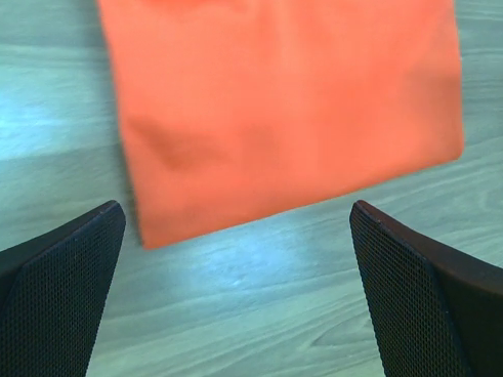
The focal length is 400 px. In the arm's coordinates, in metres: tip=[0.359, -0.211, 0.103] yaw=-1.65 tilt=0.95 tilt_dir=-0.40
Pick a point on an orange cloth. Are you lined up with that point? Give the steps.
Orange cloth: at (284, 40)
Spot straight below the gripper: (185, 197)
Gap right in the picture ≈ 0.057 m
Gap up in the picture ≈ 0.090 m
Picture right, in the arm's axes = (cos(yaw), sin(yaw)) = (cos(-1.65), sin(-1.65)) = (-0.079, -0.997)
Picture up, in the arm's axes = (-sin(yaw), cos(yaw)) = (0.997, -0.079)
Move = gap right × picture right + gap up × picture up = 0.057 × (-0.079, -0.997) + 0.090 × (0.997, -0.079) = (0.085, -0.064) m
Goal = tip + move = (0.359, -0.211) + (0.085, -0.064) = (0.444, -0.275) m
Distance to move = √(0.085² + (-0.064)²) = 0.106 m
Lined up (within 0.02 m)? 0.106 ≥ 0.02, so no
